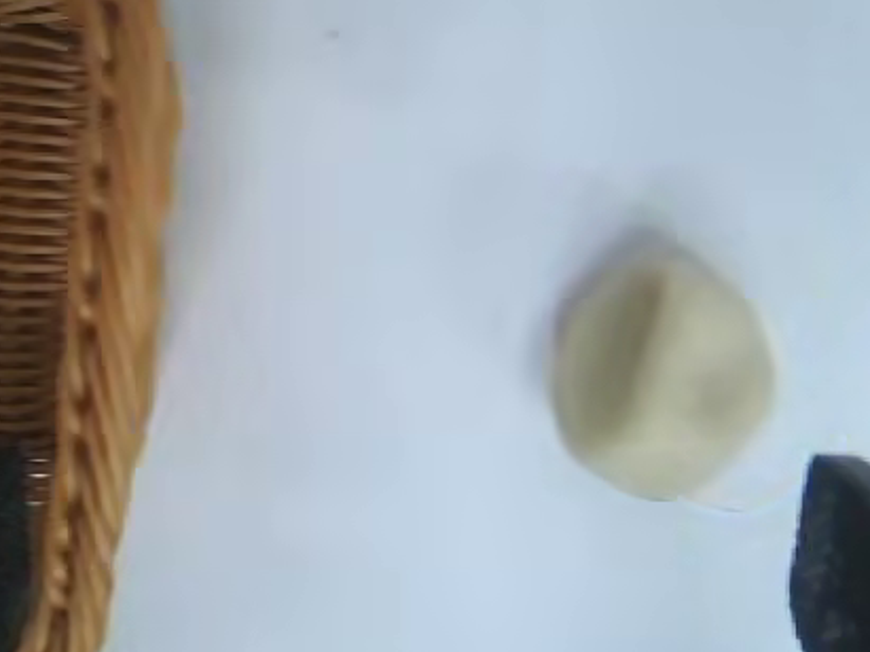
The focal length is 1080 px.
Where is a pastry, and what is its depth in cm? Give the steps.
Pixel: (661, 371)
Edge pixels: (577, 456), (739, 295)
Size in the image = sqrt((739 - 577)^2 + (456 - 295)^2) = 228 px
True size: about 6.3 cm
Depth = focal length * true size / size in the image = 1080 * 6.3 / 228 = 29.8 cm
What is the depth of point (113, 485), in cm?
23.6
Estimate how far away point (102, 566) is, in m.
0.239
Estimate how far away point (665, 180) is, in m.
0.301
